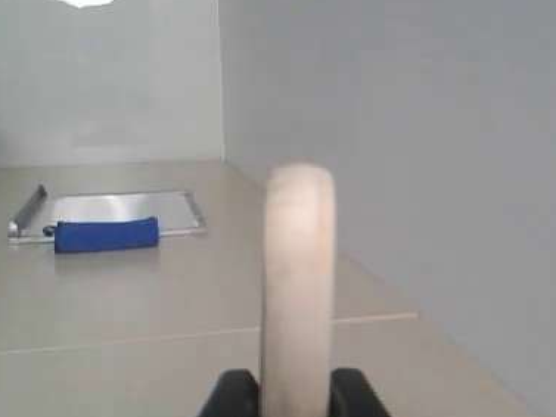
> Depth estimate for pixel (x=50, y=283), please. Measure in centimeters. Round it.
91 centimeters
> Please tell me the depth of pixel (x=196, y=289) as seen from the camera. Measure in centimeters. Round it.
87 centimeters
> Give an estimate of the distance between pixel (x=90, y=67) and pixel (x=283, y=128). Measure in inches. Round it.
33 inches
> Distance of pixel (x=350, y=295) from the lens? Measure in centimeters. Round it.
85 centimeters
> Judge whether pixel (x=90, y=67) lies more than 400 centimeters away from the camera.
nope
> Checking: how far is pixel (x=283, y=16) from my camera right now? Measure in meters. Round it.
1.31 meters
